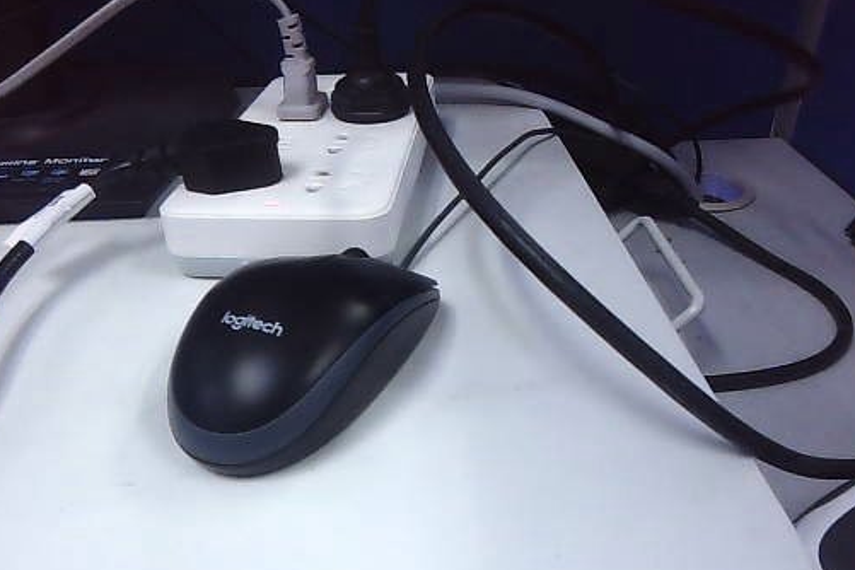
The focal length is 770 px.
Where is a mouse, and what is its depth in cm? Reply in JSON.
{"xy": [294, 340], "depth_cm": 21.4}
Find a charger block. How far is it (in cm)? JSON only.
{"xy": [340, 198], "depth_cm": 29.8}
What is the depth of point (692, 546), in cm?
19.7
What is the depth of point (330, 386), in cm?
22.0
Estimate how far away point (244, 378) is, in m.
0.211
